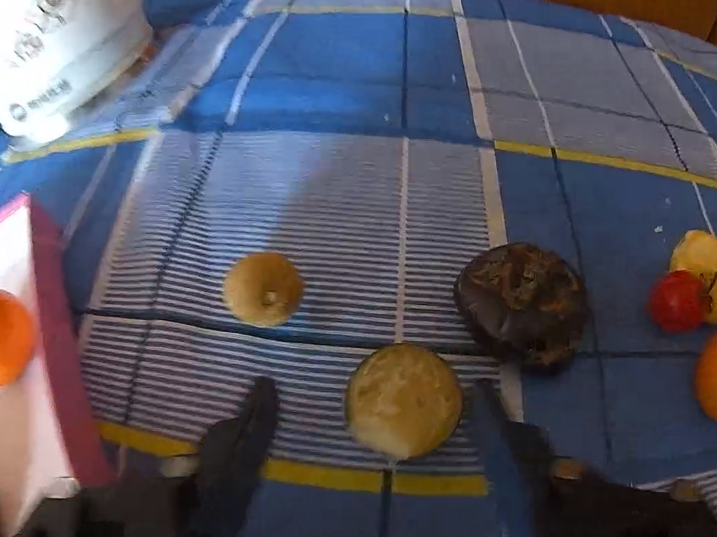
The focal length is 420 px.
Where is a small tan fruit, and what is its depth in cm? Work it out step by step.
Position in the image: (263, 289)
Opposite edges: (235, 261), (290, 316)
Size in pixels = √((290 - 235)² + (316 - 261)²) = 78 px
True size ≈ 2.6 cm
Depth = focal length × true size / size in pixels = 420 × 2.6 / 78 = 14.0 cm
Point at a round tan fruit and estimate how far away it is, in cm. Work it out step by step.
Position in the image: (404, 400)
Opposite edges: (353, 373), (454, 429)
Size in pixels = √((454 - 353)² + (429 - 373)²) = 115 px
True size ≈ 3.3 cm
Depth = focal length × true size / size in pixels = 420 × 3.3 / 115 = 12.1 cm
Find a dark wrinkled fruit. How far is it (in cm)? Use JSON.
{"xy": [522, 301], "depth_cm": 12.6}
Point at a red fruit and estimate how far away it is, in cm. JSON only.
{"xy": [677, 299], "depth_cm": 13.2}
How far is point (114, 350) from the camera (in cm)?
14.1
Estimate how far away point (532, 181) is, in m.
0.186
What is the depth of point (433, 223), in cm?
17.3
